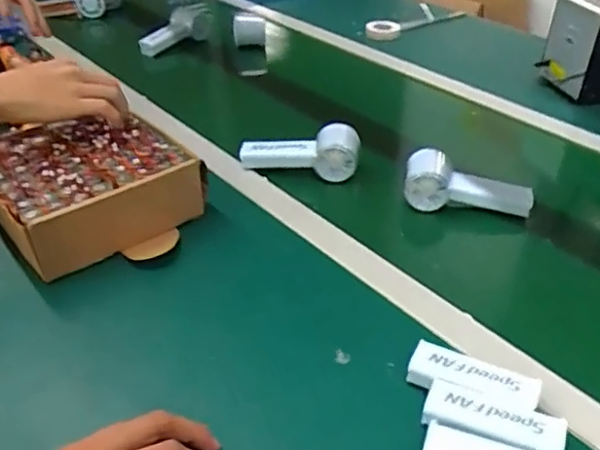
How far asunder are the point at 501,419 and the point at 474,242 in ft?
1.10

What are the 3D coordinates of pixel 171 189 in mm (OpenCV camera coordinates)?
(-135, -38, 633)

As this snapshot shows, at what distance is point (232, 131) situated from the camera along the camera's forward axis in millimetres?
1266

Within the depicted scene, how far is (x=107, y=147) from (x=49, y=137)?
70mm

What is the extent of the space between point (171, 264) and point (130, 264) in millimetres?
44

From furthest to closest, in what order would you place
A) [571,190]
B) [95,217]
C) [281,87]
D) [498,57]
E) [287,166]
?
1. [498,57]
2. [281,87]
3. [571,190]
4. [287,166]
5. [95,217]

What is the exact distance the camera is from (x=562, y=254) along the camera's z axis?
2.343 ft

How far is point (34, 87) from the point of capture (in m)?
0.62

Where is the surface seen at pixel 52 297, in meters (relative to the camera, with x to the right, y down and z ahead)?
(-0.241, 0.071, 0.593)

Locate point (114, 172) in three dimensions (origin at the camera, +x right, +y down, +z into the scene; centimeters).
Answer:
(-19.1, -5.4, 62.2)

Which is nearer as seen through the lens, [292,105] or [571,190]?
[571,190]

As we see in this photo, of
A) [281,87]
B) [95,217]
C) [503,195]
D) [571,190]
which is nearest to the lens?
[95,217]

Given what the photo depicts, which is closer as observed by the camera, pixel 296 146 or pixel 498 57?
pixel 296 146

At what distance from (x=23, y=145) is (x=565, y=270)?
65.0cm

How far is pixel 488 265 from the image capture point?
751mm

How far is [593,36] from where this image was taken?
2.886 ft

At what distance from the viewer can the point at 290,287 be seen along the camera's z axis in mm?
614

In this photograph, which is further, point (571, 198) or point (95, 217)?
point (571, 198)

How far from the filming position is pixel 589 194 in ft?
3.46

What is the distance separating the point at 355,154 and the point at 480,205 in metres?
0.17

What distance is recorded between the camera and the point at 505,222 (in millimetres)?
715

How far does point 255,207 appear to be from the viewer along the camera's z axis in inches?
28.05

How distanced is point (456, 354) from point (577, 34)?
0.68 m
